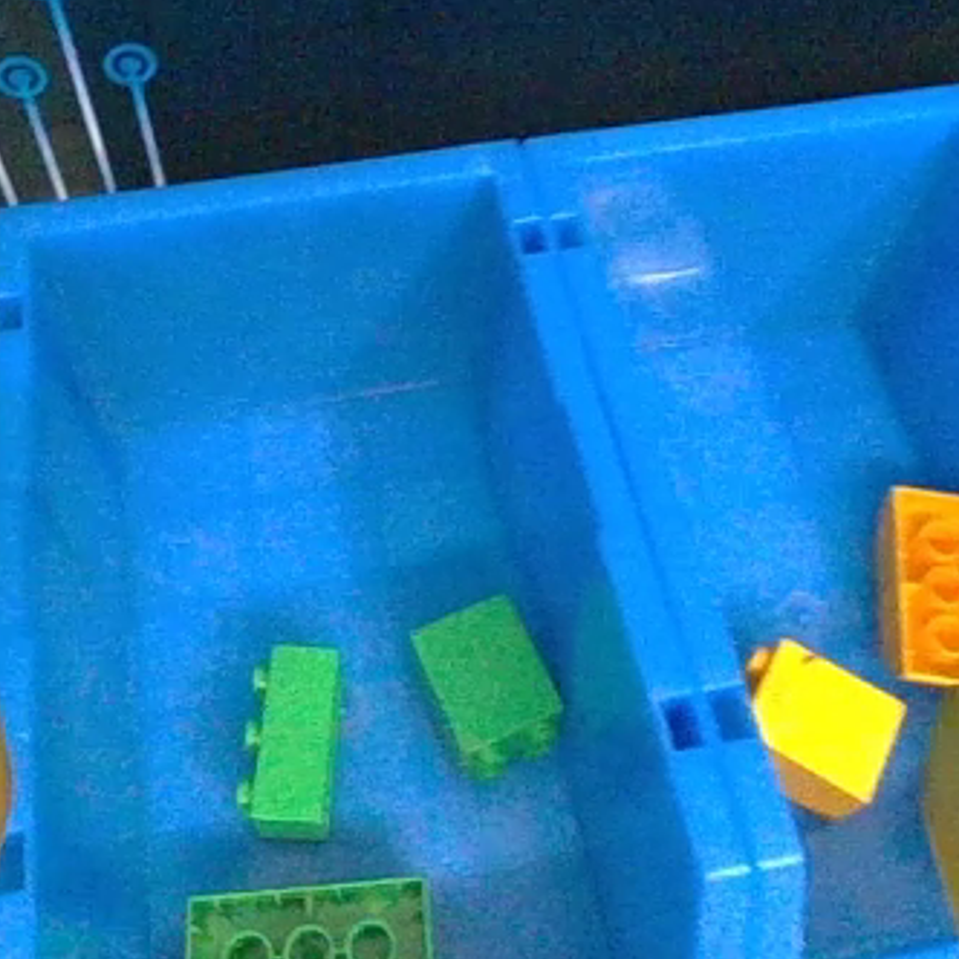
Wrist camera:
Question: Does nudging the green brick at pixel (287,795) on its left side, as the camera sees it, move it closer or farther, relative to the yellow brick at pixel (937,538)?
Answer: closer

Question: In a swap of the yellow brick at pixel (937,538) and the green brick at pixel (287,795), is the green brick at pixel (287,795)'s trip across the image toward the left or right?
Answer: right

